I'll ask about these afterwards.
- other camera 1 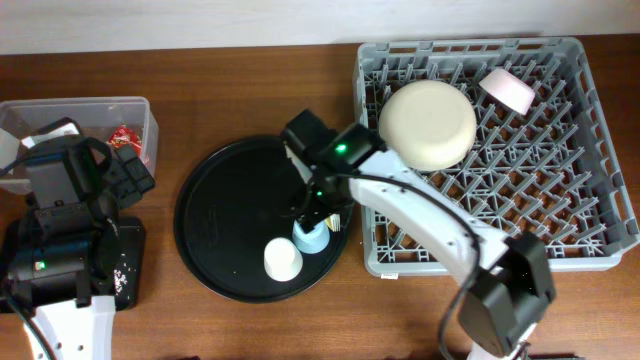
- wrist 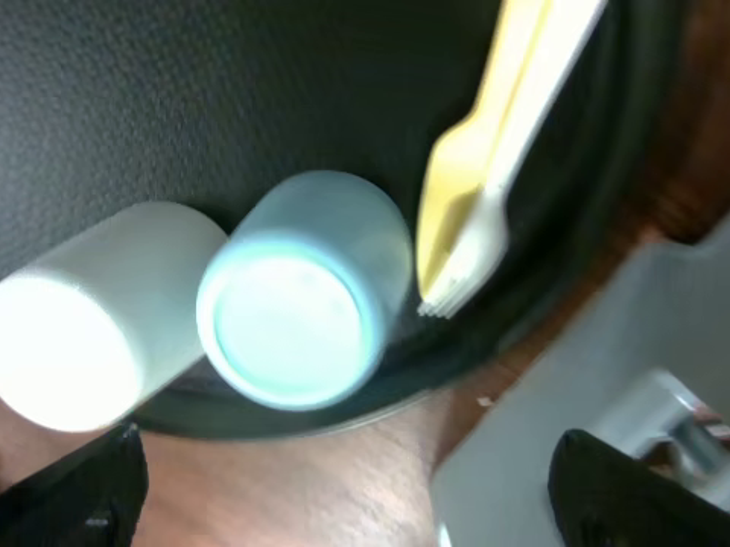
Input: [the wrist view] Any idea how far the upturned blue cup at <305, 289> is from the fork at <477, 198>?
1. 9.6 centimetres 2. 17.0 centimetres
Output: 1
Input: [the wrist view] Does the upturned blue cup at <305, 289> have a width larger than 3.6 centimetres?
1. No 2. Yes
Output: 2
